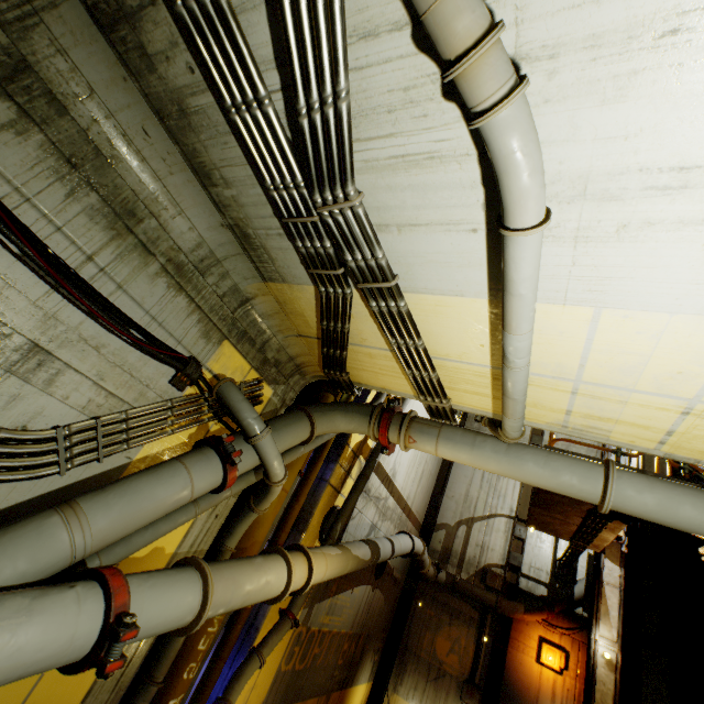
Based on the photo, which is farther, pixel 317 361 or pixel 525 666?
pixel 525 666

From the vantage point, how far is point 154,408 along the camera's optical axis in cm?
380

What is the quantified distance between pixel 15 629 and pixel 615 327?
180 inches

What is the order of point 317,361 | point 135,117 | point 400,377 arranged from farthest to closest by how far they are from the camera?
point 317,361, point 400,377, point 135,117

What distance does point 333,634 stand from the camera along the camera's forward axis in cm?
895

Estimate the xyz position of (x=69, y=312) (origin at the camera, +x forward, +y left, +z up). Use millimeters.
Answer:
(3086, 2474, 342)

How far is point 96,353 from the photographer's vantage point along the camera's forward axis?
3312mm

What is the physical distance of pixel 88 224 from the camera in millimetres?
3104

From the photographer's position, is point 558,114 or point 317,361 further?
point 317,361

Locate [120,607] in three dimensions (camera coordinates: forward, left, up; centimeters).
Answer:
(259, 171, -188)

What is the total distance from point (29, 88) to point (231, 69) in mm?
1671

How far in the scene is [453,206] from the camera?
256 centimetres

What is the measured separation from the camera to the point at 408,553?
948cm

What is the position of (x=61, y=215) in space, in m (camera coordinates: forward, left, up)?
(2.93, 2.42, 1.14)

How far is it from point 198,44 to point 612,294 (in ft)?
10.9

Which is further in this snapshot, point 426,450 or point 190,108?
point 426,450

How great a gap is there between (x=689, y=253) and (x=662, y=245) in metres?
0.15

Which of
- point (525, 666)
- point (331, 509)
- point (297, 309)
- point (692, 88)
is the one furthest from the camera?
point (525, 666)

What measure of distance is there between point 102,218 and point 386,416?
13.8 feet

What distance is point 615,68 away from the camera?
167 cm

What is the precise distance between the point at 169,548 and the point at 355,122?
4.98 metres

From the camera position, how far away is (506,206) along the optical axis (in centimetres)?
213

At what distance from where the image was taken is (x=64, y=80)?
2789 millimetres
